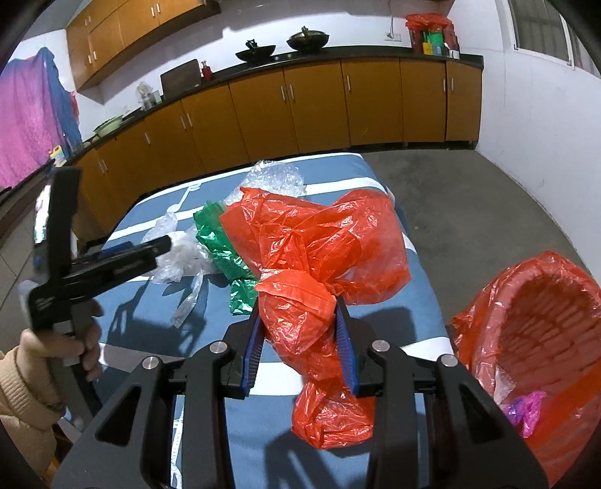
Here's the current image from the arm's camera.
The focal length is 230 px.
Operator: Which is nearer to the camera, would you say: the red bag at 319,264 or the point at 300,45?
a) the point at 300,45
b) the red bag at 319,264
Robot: b)
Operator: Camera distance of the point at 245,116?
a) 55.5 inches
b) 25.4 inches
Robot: a)
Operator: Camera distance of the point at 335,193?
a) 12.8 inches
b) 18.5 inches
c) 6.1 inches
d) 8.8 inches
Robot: a)
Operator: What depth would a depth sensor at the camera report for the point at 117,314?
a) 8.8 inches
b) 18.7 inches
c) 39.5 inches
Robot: a)
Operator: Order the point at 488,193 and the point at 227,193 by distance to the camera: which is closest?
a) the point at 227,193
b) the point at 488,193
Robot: a)
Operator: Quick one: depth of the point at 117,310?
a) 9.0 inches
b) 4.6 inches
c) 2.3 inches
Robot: a)
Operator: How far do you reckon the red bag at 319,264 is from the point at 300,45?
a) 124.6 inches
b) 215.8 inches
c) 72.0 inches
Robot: c)
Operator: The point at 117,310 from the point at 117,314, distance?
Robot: 0.3 inches
